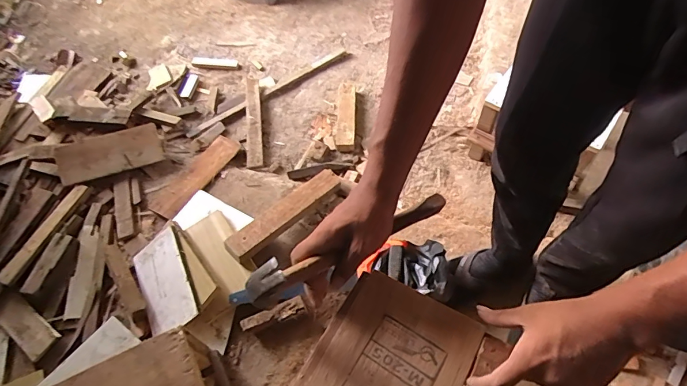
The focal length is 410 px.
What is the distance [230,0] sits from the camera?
1.734m

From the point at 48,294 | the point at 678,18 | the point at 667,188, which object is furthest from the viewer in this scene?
the point at 48,294

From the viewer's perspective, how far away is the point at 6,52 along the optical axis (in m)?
1.628

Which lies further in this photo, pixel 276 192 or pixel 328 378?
pixel 276 192

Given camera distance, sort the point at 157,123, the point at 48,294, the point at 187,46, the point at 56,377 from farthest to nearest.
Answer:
the point at 187,46
the point at 157,123
the point at 48,294
the point at 56,377

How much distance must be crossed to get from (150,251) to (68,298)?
23.1 cm

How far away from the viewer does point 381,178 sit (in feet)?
1.394

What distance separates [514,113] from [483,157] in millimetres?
626

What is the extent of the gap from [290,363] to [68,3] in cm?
180.2

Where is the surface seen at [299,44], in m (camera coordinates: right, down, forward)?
(-0.168, -0.574, 1.603)

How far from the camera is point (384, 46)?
1608 mm

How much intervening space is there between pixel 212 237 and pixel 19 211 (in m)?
0.596

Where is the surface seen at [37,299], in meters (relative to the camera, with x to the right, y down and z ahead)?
(-0.747, 0.261, 1.011)

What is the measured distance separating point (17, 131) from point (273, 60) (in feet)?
2.834

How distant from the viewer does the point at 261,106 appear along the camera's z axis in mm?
1397

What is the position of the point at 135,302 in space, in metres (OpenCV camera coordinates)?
(-0.499, 0.262, 0.995)

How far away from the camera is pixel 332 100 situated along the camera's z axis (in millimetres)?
1406

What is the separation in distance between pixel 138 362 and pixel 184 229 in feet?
1.303

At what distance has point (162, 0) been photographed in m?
1.784

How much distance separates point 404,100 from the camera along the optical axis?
0.406 m

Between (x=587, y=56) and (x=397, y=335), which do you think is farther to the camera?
(x=587, y=56)

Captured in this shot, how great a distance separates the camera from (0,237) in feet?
3.662

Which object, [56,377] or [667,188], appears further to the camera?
[56,377]
